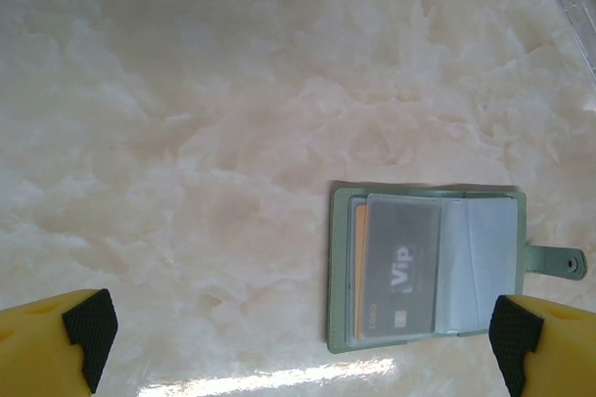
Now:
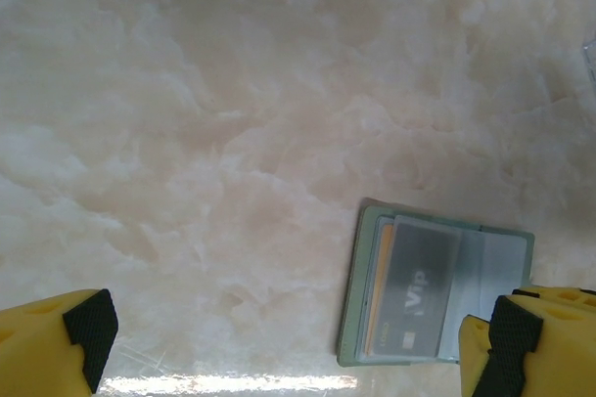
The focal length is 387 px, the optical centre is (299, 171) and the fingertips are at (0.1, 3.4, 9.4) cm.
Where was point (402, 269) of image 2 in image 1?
[383, 248]
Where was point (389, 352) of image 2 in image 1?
[380, 334]
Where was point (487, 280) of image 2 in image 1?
[478, 248]
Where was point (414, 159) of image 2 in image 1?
[382, 135]
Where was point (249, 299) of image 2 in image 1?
[227, 298]
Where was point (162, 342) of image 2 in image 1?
[146, 351]
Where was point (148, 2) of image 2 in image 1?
[78, 18]
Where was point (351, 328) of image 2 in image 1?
[338, 314]
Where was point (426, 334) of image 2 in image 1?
[418, 311]
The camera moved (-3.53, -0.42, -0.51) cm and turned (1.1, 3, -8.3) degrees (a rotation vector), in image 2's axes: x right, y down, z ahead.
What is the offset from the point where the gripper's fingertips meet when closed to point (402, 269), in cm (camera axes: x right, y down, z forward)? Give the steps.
Same point in image 1: (383, 248)
Lens distortion: small
With the camera's turn undone = (383, 248) rotated by (-1.1, -3, 8.3) degrees = (350, 265)
Disparity in x = 350 - 402 = -52 px
Pixels from centre = 350 - 299 = 51 px
Depth = (focal length · move right - pixels from centre · move ahead) / disparity = (387 · (-3.53) - 51 · (-0.51)) / (-52) = (-1366.11 - (-26.01)) / (-52) = -1340.1 / (-52) = 25.8 cm
Right of the camera = (x - centre x) · depth / focal length = (402 - 299) · 25.8 / 387 = 6.9 cm
Down from the camera = (y - centre y) · depth / focal length = (269 - 171) · 25.8 / 387 = 6.5 cm
Offset = (right, down, depth) - fingertips = (6.9, 6.5, 25.8) - (0.1, 3.4, 9.4) = (6.8, 3.1, 16.4) cm
Between the fingers? no
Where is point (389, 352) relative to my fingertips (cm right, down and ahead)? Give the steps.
Same point in image 1: (380, 334)
Lens distortion: small
With the camera's turn undone = (380, 334) rotated by (-1.1, -3, 8.3) degrees = (335, 350)
Disparity in x = 335 - 389 = -54 px
Pixels from centre = 335 - 299 = 36 px
Depth = (focal length · move right - pixels from centre · move ahead) / disparity = (387 · (-3.53) - 36 · (-0.51)) / (-54) = (-1366.11 - (-18.36)) / (-54) = -1347.75 / (-54) = 25.0 cm
Right of the camera = (x - centre x) · depth / focal length = (389 - 299) · 25.0 / 387 = 5.8 cm
Down from the camera = (y - centre y) · depth / focal length = (352 - 171) · 25.0 / 387 = 11.7 cm
Offset = (right, down, depth) - fingertips = (5.8, 11.7, 25.0) - (0.1, 3.4, 9.4) = (5.7, 8.3, 15.6) cm
Between the fingers? no
